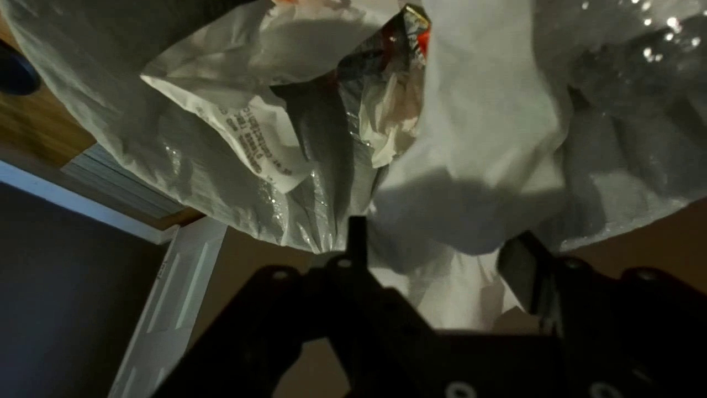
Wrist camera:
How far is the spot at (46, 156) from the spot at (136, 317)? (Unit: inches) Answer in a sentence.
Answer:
The Euclidean distance from the spot at (46, 156) to the spot at (136, 317) measures 44.4 in.
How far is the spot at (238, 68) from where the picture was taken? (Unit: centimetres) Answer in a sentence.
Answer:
The depth of the spot at (238, 68) is 20.7 cm.
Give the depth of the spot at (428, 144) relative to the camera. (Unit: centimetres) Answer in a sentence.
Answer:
In camera coordinates, the spot at (428, 144) has a depth of 13.6 cm.
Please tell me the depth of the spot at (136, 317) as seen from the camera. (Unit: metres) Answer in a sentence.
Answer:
From where the picture was taken, the spot at (136, 317) is about 2.670 m away.
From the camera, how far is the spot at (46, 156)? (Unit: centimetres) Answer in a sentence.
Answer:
The spot at (46, 156) appears at a camera distance of 237.5 cm.
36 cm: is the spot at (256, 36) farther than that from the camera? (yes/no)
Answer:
No
